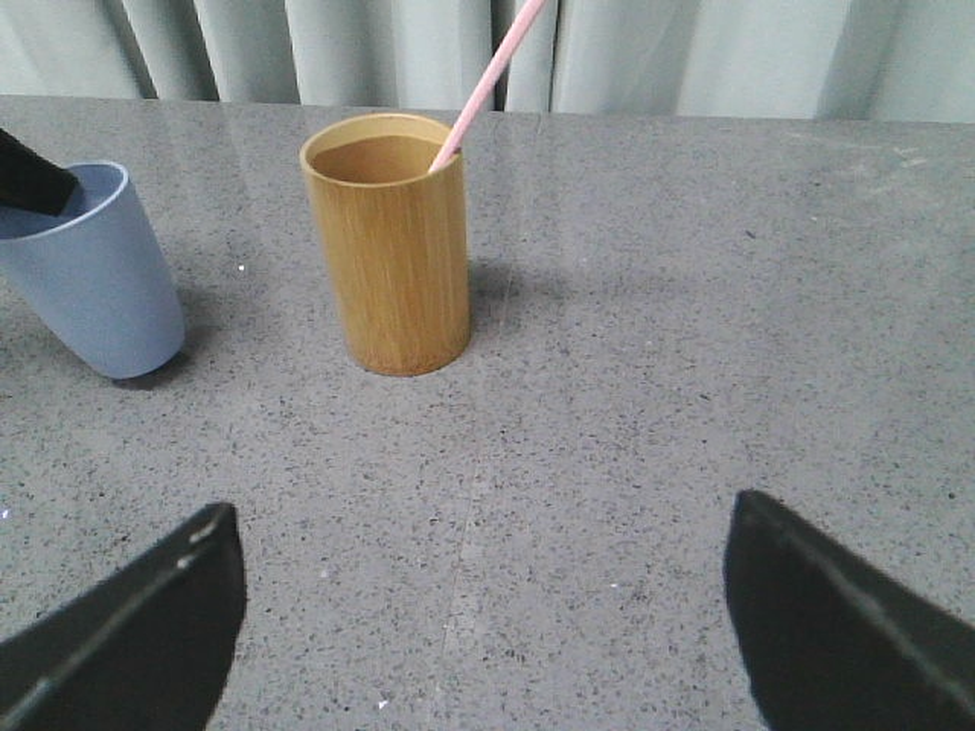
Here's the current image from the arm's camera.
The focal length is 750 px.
Pick the item nearer the photo's left edge: the bamboo cup near x=390, y=221 or the blue cup near x=89, y=270?
A: the bamboo cup
B: the blue cup
B
If the camera were centred on the blue cup near x=89, y=270 and should pan to centre the bamboo cup near x=390, y=221, which pan direction would be an error, left or right?
A: left
B: right
A
